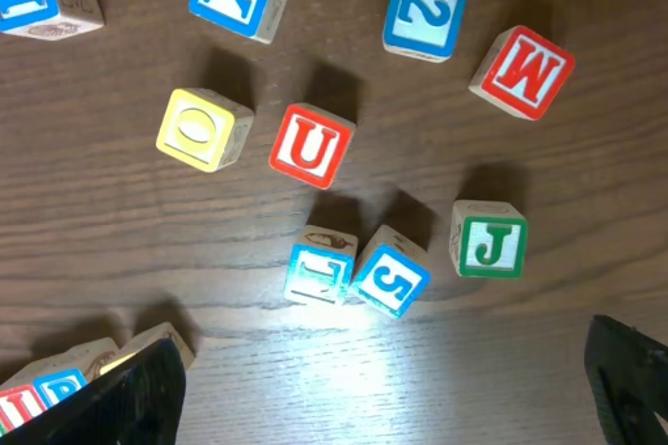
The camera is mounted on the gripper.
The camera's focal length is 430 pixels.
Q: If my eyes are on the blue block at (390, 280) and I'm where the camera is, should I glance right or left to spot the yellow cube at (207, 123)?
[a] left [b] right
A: a
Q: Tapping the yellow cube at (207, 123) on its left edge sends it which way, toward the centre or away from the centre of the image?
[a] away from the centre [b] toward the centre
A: b
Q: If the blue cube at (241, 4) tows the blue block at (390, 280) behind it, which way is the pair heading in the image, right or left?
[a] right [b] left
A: b
